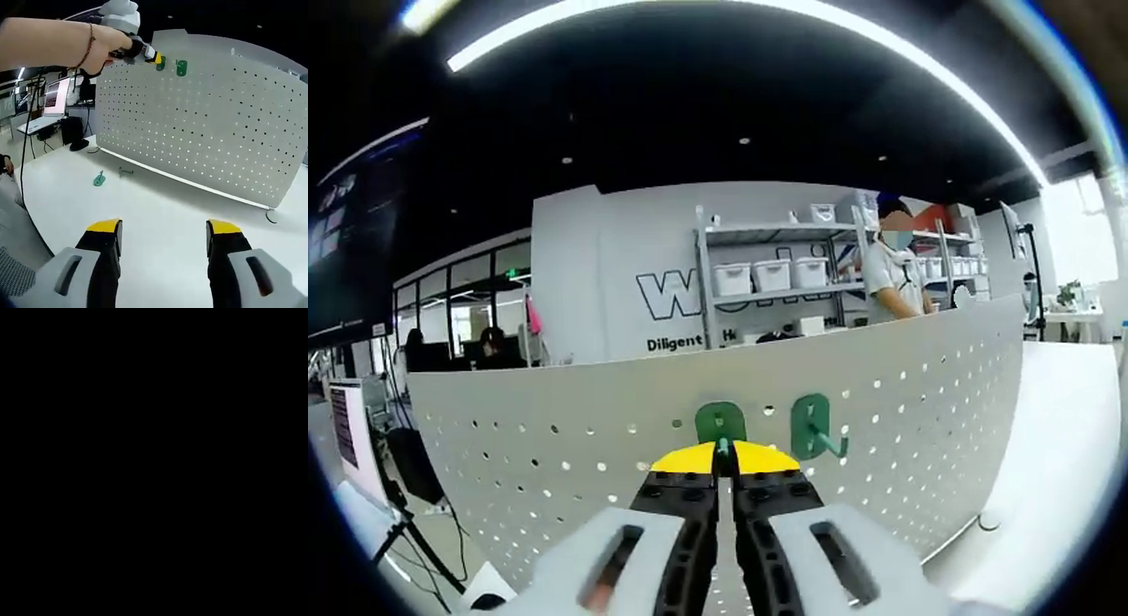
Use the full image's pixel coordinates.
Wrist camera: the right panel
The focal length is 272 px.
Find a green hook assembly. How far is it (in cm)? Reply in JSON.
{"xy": [720, 420], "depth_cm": 13.2}
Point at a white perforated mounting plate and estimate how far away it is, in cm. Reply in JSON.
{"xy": [564, 450], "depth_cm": 13.2}
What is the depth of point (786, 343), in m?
0.146
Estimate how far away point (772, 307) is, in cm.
279.1
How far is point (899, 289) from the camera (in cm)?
124.2
